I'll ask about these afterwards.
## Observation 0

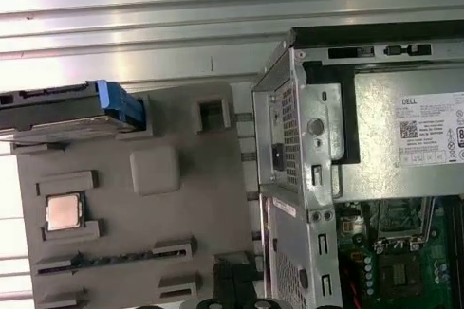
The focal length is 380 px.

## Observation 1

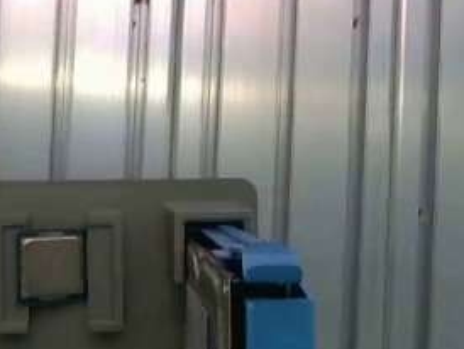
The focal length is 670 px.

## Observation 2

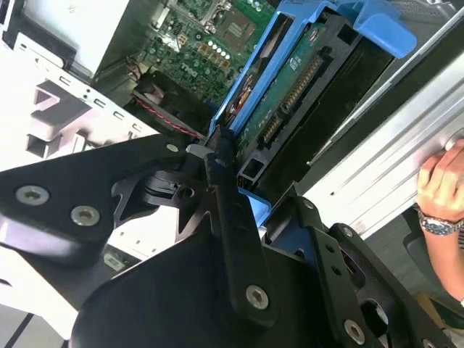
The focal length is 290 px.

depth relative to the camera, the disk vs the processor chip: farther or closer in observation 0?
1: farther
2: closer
2
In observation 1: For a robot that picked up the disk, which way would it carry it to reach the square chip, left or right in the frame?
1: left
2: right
1
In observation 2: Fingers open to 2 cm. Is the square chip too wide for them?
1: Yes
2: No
1
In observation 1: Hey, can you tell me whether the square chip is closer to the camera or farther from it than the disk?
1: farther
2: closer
1
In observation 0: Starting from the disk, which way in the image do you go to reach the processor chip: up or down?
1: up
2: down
2
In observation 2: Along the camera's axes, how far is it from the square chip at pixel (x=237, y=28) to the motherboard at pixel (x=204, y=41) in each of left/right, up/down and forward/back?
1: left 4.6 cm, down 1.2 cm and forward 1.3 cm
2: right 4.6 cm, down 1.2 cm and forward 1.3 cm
1
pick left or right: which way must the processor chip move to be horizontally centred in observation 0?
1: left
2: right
2
